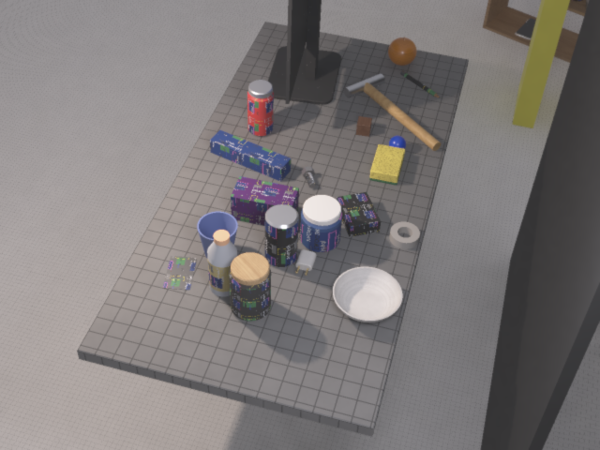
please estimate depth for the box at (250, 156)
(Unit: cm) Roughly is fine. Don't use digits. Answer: One hundred ninety-six centimetres
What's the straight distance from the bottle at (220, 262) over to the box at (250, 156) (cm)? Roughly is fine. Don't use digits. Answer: Thirty-eight centimetres
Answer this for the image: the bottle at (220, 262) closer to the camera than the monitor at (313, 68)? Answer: Yes
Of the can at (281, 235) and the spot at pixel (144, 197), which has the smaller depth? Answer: The can at (281, 235)
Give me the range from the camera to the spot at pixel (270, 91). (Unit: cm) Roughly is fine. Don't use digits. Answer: One hundred ninety-eight centimetres
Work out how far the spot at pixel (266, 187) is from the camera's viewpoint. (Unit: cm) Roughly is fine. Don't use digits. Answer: One hundred eighty-four centimetres
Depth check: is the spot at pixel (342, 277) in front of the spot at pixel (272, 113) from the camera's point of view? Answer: Yes
